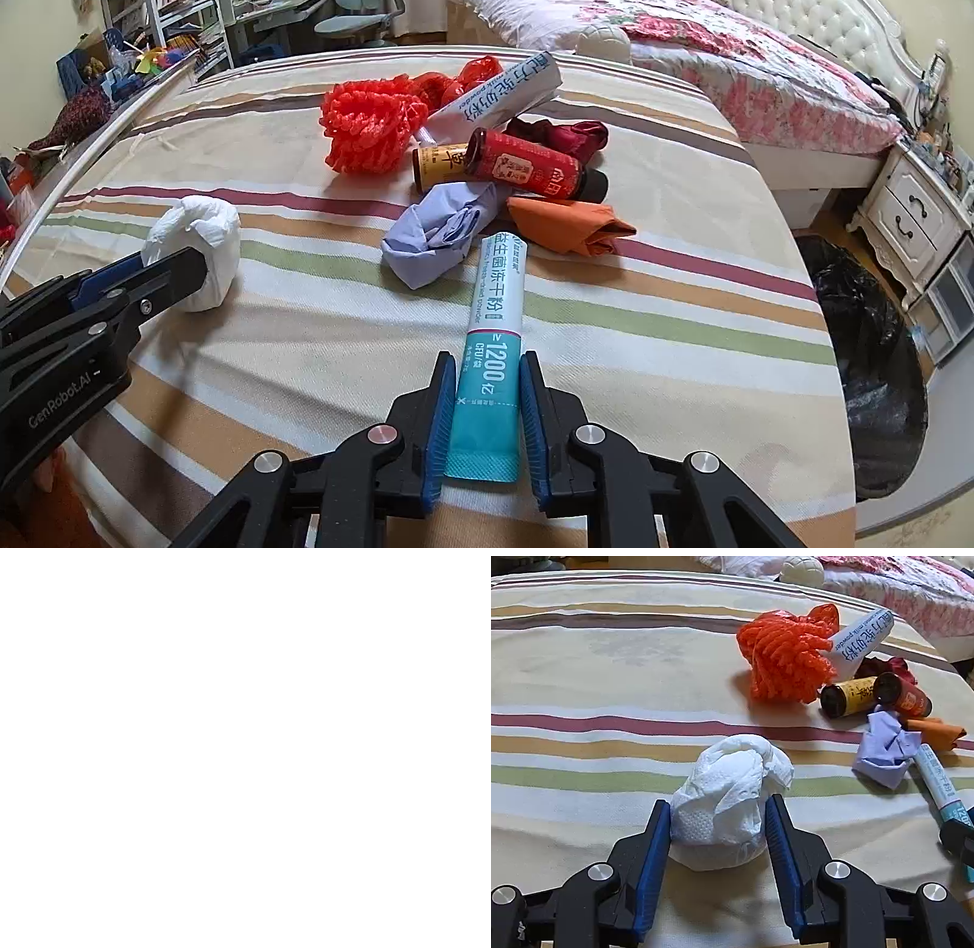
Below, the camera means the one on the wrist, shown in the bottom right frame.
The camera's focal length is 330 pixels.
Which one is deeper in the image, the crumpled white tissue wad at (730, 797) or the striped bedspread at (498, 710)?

the striped bedspread

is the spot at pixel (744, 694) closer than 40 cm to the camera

yes

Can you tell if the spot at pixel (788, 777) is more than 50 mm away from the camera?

yes

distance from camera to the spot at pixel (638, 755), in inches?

about 6.6 in

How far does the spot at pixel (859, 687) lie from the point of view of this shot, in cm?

about 21.2 cm

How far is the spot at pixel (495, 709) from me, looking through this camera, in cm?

about 17.0 cm

